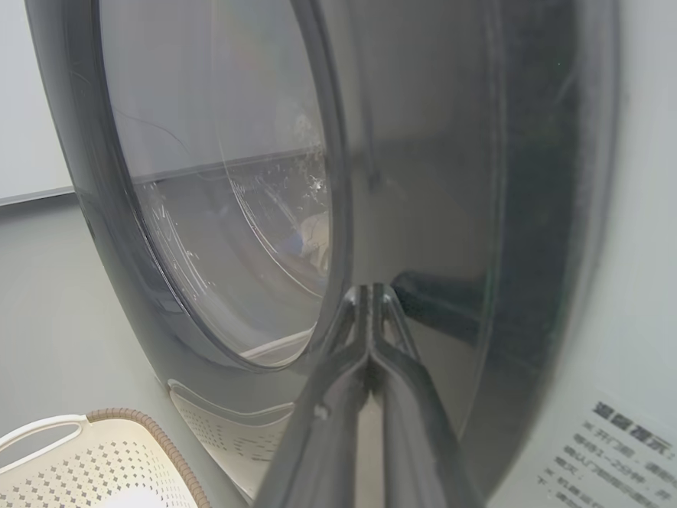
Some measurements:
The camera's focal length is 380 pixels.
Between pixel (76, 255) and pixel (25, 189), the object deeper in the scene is pixel (25, 189).
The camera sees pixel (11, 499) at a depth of 428mm.
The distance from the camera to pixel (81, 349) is 713mm.
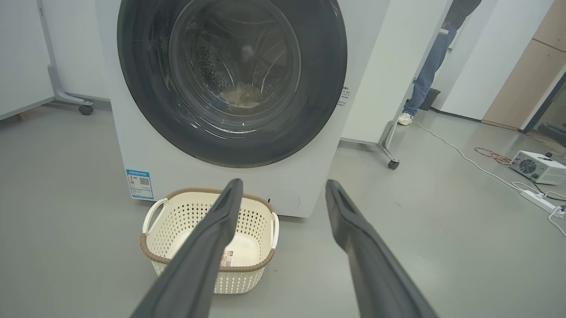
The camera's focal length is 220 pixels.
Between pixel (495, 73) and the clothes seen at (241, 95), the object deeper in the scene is pixel (495, 73).
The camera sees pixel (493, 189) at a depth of 1319mm.
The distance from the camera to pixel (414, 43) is 1112mm.
